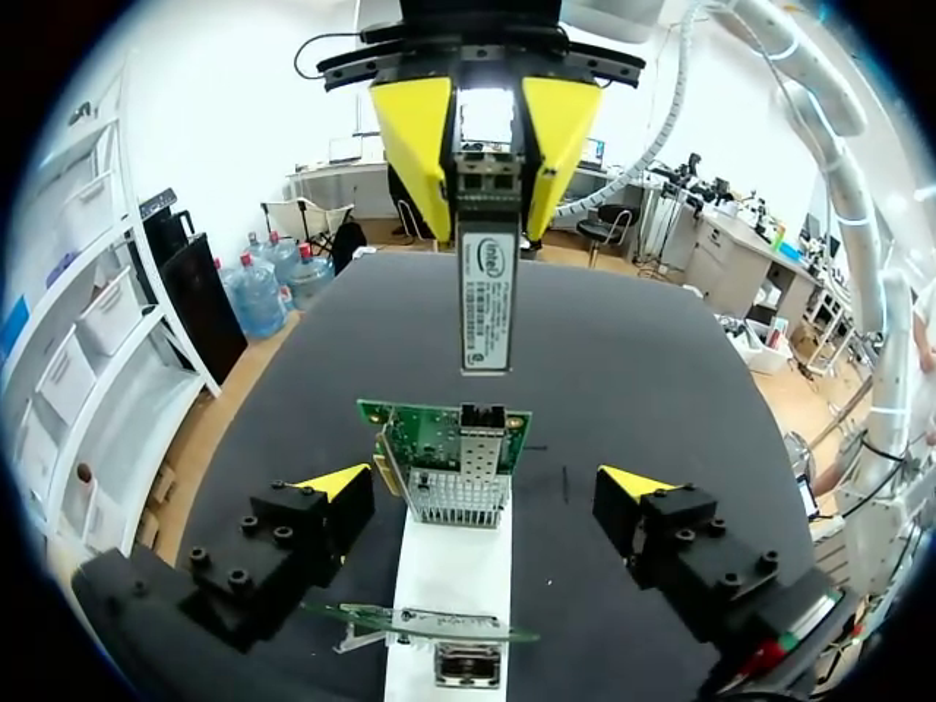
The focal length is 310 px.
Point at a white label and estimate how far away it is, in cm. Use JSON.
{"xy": [489, 252], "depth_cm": 7.1}
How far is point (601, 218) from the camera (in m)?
1.61
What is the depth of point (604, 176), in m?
1.87
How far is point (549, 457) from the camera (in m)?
0.26
